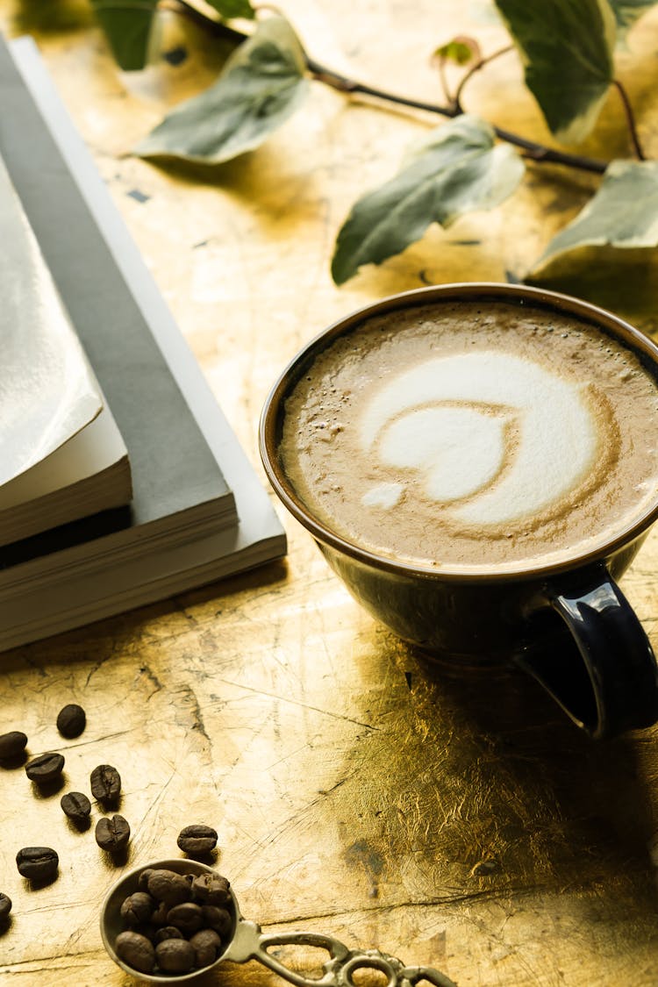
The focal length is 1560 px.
* **the leaf stem at (x=629, y=119)_width:** 0.1 in
* **distance from camera to the leaf stem at (x=629, y=119):** 17.2 in
